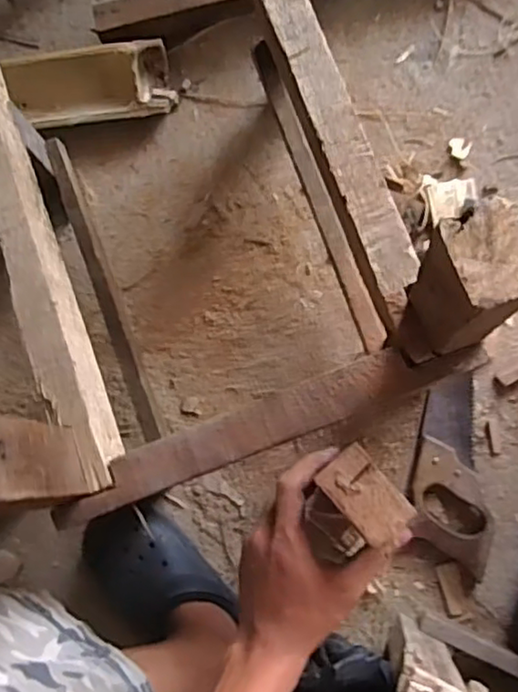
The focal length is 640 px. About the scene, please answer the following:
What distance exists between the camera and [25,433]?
0.43 metres

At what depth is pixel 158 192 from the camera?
0.85 metres

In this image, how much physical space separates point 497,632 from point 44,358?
56.0 centimetres

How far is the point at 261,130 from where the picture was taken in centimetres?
84.7

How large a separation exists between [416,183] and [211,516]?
1.568 feet

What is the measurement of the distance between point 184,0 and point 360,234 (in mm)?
511

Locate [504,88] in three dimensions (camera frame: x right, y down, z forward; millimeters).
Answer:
(307, -322, 807)

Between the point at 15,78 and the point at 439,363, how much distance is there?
0.70 m

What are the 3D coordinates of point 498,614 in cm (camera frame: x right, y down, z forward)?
(26.4, 29.8, 69.5)

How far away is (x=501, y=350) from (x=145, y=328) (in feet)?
1.43

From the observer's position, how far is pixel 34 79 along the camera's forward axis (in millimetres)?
863

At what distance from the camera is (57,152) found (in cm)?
77.7

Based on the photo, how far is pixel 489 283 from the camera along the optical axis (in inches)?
13.57

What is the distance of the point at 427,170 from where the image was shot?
803 mm

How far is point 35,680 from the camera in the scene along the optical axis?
1.441 ft

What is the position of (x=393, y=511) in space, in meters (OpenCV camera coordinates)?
(0.083, 0.103, 0.393)

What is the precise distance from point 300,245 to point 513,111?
0.31 metres

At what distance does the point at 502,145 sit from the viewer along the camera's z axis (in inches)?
31.50
